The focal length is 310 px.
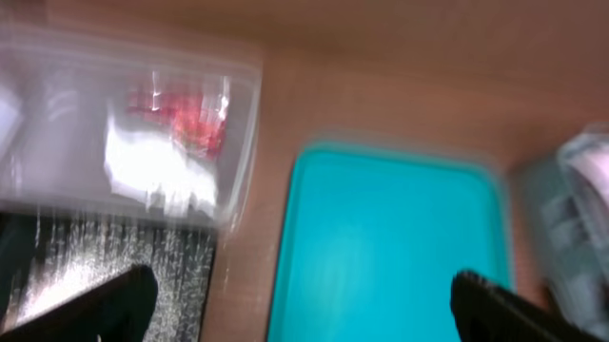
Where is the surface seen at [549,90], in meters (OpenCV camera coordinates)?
(0.355, -0.119, 0.444)

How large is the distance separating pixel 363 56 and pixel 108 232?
387 millimetres

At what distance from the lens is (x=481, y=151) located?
414 millimetres

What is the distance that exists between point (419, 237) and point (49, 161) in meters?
0.449

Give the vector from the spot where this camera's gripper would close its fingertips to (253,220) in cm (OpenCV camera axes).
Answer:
(-6.1, 2.4, 27.4)

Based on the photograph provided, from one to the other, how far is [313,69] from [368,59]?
7.9 cm

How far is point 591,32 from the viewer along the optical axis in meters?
0.457

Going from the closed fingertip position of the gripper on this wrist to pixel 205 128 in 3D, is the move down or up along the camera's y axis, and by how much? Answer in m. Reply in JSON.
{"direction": "up", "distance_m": 0.087}

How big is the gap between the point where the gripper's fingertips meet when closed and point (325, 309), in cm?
29.0

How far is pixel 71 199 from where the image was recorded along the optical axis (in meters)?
0.348

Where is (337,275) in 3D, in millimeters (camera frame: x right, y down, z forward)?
(38, 122, 365)

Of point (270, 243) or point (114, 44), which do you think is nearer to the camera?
point (270, 243)

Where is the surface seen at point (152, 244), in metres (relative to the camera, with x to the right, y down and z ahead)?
(-0.172, 0.082, 0.347)

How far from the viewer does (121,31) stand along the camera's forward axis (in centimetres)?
39.5

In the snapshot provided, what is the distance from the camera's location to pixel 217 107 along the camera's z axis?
1.269ft

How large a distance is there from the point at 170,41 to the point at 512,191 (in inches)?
19.37

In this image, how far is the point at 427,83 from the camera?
42.8 centimetres

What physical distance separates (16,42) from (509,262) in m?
0.667

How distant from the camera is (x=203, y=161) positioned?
1.214 feet

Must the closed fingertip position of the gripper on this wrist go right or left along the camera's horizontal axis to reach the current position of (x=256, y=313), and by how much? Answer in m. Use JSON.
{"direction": "left", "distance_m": 0.055}

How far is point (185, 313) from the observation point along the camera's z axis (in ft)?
1.098

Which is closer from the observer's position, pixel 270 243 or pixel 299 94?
pixel 270 243

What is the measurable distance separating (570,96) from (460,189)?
0.761 feet

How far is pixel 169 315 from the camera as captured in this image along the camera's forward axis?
333 mm
